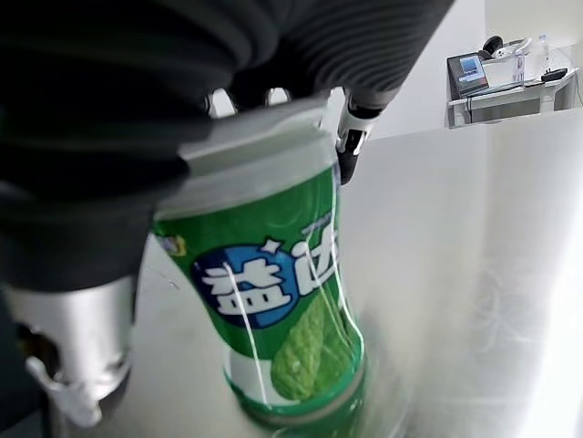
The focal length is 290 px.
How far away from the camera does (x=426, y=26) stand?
6.3cm

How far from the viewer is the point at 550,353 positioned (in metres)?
0.09

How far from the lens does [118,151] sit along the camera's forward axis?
0.05 metres

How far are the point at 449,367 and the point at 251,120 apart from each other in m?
0.10

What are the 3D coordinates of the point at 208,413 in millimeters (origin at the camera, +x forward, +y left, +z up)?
(104, 25, -65)

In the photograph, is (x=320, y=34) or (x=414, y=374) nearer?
(x=320, y=34)

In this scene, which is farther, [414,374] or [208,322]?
[208,322]

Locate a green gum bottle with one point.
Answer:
(282, 310)

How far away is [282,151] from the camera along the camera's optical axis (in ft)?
0.19

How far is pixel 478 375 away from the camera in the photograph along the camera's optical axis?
0.303 ft

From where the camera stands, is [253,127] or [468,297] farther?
[468,297]

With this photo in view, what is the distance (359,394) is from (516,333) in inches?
2.42

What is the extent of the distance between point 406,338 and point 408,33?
10.0 centimetres

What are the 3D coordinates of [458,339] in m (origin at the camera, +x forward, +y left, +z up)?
(0.105, -0.066, -0.039)

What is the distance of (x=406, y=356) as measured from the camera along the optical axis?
0.344ft

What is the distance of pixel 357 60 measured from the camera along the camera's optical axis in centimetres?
6.7

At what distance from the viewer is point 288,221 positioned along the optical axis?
2.40 inches
